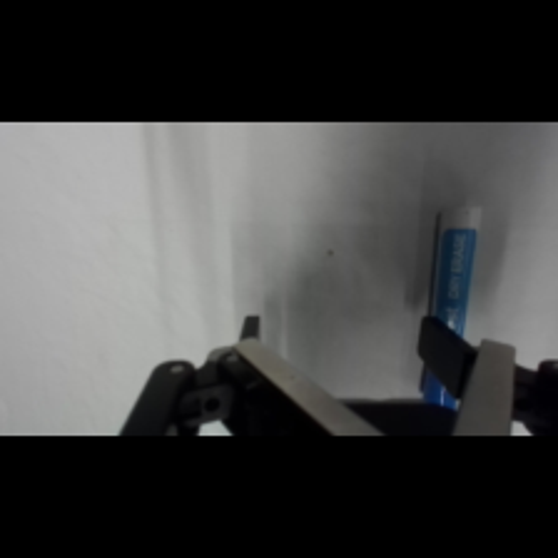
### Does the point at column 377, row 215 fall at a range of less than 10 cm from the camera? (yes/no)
no

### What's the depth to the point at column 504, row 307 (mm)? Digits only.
171

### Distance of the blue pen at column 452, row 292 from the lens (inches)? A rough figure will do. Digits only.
6

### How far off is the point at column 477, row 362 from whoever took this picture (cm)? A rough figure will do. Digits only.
10

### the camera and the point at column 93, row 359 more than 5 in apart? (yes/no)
yes

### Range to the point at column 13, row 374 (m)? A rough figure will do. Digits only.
0.29

